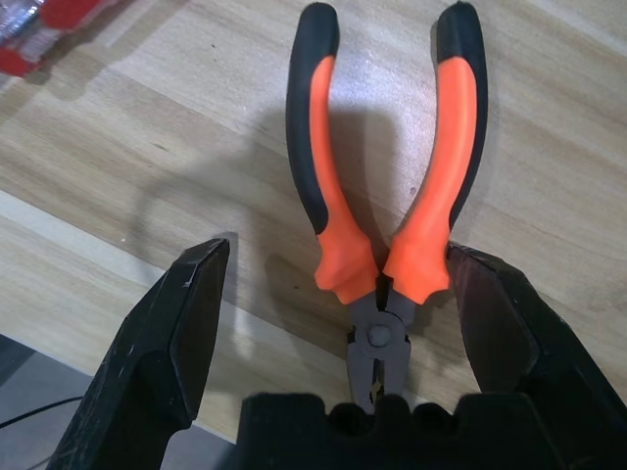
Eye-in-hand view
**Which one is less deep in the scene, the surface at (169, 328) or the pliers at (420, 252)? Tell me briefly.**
The surface at (169, 328) is nearer.

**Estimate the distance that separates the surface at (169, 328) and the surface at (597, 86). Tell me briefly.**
Roughly 0.158 meters.

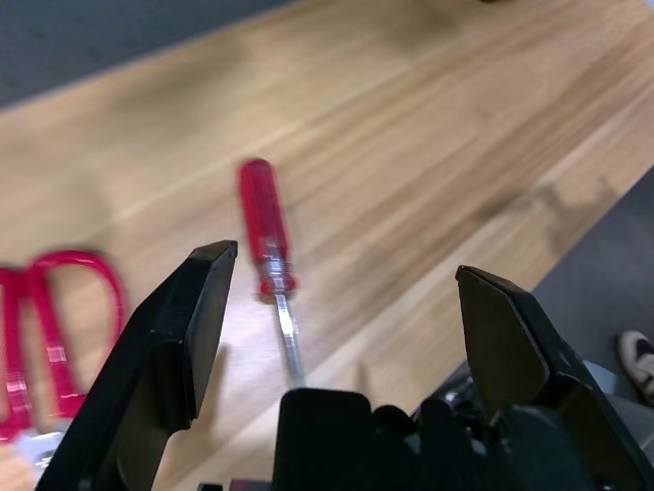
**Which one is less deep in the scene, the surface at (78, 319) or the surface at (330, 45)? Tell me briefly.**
The surface at (78, 319) is nearer.

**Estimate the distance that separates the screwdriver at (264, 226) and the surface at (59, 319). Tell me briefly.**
Roughly 0.130 meters.

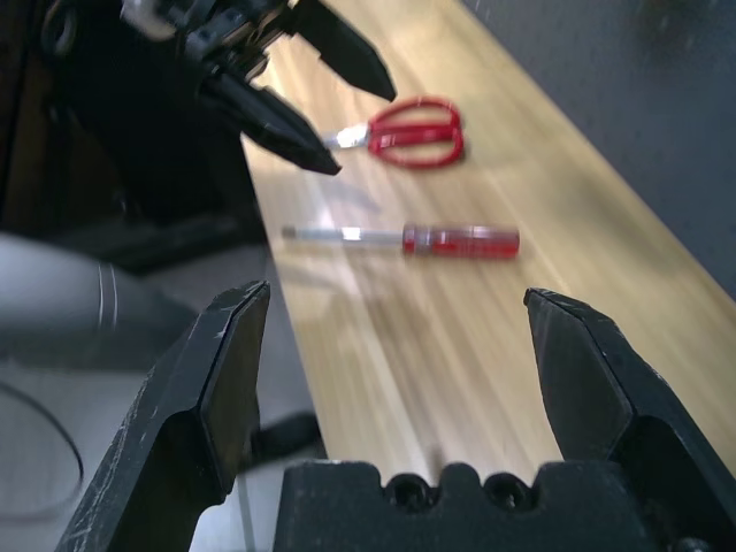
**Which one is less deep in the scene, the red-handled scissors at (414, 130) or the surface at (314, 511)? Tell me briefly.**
The surface at (314, 511) is nearer.

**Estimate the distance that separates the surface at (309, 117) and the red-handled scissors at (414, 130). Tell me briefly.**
Roughly 0.106 meters.

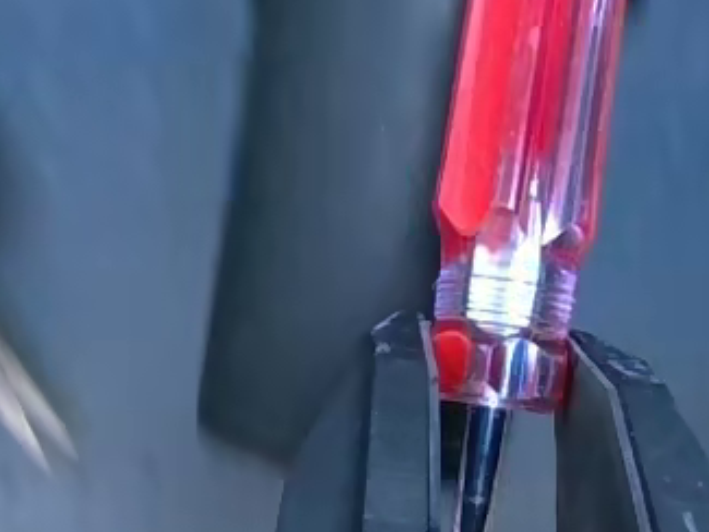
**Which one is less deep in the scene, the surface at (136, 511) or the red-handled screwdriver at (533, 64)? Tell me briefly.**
The red-handled screwdriver at (533, 64) is nearer.

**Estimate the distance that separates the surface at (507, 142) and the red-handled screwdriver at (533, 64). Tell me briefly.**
Roughly 0.012 meters.

